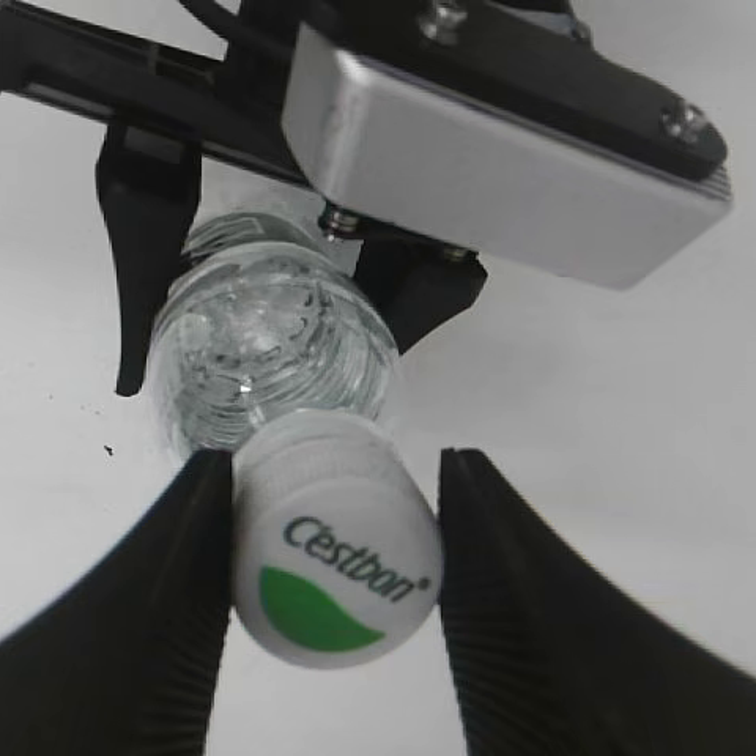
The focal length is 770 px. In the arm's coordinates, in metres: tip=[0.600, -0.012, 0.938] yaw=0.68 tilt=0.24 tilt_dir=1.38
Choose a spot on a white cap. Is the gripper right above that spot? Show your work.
White cap: at (336, 558)
Spot straight below the gripper: (339, 511)
Offset right in the picture ≈ -0.005 m
Offset up in the picture ≈ 0.002 m
Picture right, in the arm's axes = (cos(yaw), sin(yaw)) = (cos(0.68), sin(0.68)) = (0.778, 0.629)
Picture up, in the arm's axes = (-sin(yaw), cos(yaw)) = (-0.629, 0.778)
Move = offset right · picture right + offset up · picture up = -0.005 · (0.778, 0.629) + 0.002 · (-0.629, 0.778) = (-0.005, -0.002) m
New position = tip + move = (0.600, -0.012) + (-0.005, -0.002) = (0.595, -0.014) m
Distance to move = √((-0.005)² + (-0.002)²) = 0.005 m
Lined up (within 0.02 m)? 0.005 < 0.02, so yes
